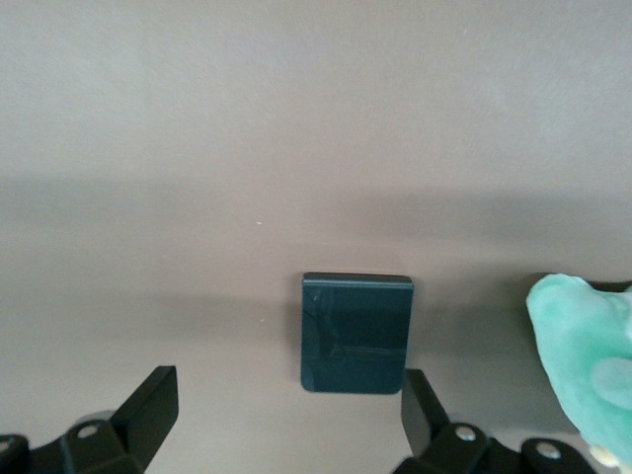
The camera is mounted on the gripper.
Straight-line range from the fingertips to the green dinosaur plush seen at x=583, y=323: 0.163 m.
